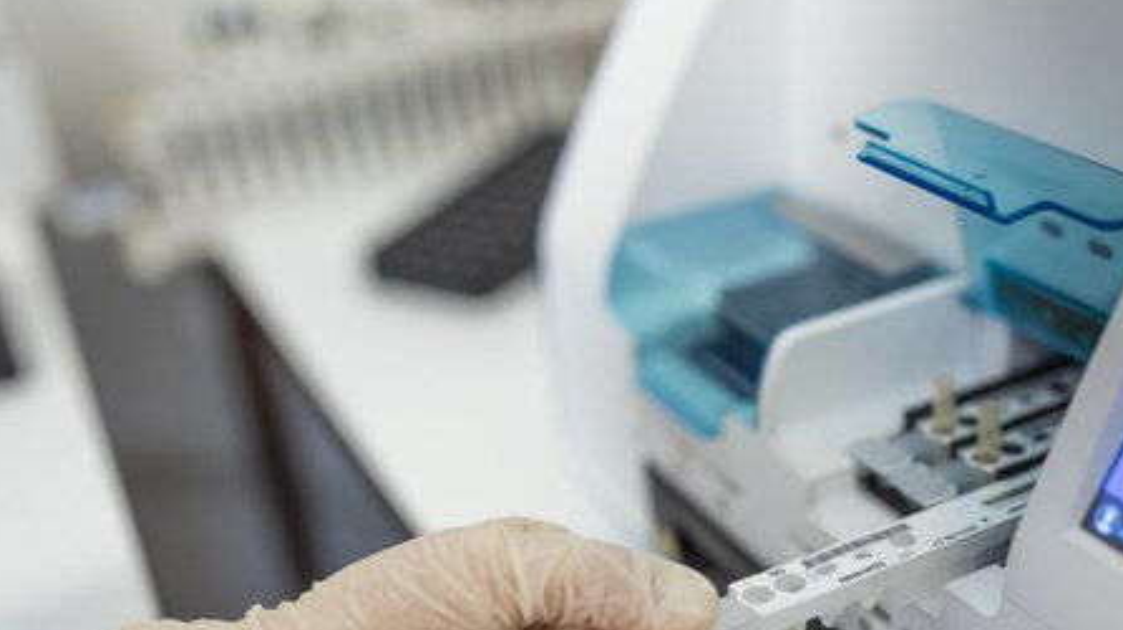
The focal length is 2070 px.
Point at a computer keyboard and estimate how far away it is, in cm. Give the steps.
Position in the image: (479, 228)
Edge pixels: (404, 280), (565, 139)
Size in pixels = √((565 - 404)² + (280 - 139)²) = 214 px
True size ≈ 11.6 cm
Depth = focal length × true size / size in pixels = 2070 × 11.6 / 214 = 112.2 cm
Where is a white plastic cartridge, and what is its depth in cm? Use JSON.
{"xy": [864, 575], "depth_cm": 59.1}
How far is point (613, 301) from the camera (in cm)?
80.5
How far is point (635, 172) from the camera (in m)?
0.811
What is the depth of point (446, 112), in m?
1.290
